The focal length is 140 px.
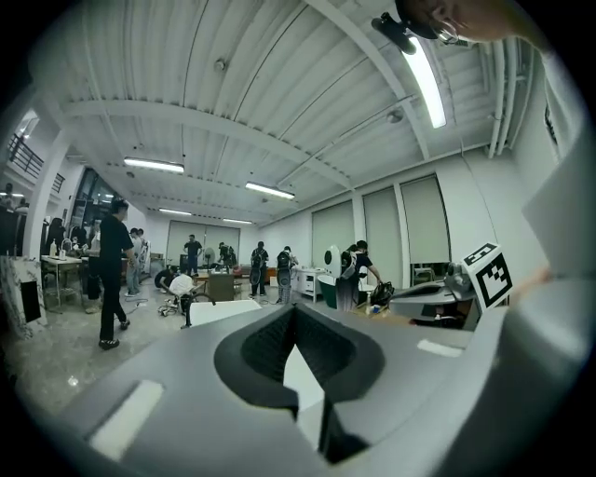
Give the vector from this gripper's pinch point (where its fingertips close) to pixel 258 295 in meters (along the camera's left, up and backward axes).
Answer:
(1.113, -1.713, -3.797)

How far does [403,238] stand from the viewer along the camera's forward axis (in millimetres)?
2364

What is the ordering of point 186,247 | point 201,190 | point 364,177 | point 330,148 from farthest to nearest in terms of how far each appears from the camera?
point 186,247 > point 201,190 > point 364,177 > point 330,148

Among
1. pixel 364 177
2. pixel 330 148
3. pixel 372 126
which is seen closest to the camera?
pixel 372 126

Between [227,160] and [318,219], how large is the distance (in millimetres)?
3048

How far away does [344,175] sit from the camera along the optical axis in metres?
3.004

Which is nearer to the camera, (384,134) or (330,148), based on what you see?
(384,134)

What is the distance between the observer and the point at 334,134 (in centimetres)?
186.9

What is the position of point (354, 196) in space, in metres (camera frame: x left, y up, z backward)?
(-1.495, 1.030, -3.352)

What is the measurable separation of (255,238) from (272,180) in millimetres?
3228

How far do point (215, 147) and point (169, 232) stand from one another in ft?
15.140

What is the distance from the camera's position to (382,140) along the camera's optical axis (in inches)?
71.78

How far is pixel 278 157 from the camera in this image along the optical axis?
2468 mm

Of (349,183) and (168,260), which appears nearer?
(349,183)

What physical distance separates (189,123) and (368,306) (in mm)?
3213

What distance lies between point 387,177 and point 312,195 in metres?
2.145

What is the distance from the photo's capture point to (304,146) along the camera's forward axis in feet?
7.153

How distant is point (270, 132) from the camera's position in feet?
6.110

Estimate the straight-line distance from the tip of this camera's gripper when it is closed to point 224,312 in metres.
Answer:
1.543

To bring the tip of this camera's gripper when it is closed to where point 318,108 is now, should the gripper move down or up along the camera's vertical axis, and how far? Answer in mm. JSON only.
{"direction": "up", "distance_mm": 1709}

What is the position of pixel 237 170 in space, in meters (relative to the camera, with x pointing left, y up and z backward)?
(1.284, 1.460, -2.832)

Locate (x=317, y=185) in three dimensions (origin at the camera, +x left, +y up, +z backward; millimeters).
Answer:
(-566, 1341, -3569)

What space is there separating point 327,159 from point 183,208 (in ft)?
16.560

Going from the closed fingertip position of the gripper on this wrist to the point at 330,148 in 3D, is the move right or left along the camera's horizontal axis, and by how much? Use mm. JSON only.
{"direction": "right", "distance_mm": 595}

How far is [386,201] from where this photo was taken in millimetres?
2796

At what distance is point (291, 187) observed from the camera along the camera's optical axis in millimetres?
3693

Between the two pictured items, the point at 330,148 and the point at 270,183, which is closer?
the point at 330,148
